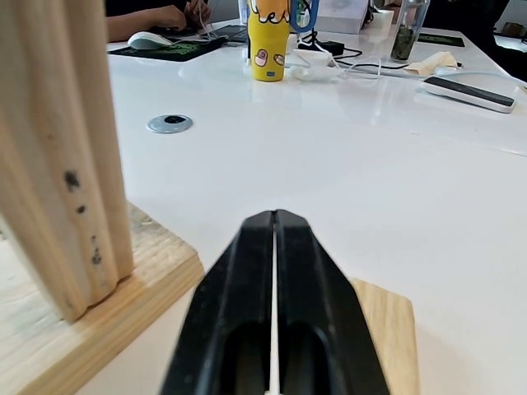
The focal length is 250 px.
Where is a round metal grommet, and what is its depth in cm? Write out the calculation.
Position in the image: (170, 123)
Endpoints: (147, 124), (192, 124)
Size in the image = 192 - 147 = 45 px
Actual size: about 5.9 cm
Depth = focal length * actual size / size in the image = 250 * 5.9 / 45 = 32.8 cm
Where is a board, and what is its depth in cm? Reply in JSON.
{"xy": [50, 355], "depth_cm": 10.9}
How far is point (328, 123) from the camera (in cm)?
36.6
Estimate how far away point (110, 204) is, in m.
0.094
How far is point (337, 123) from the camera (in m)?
0.367
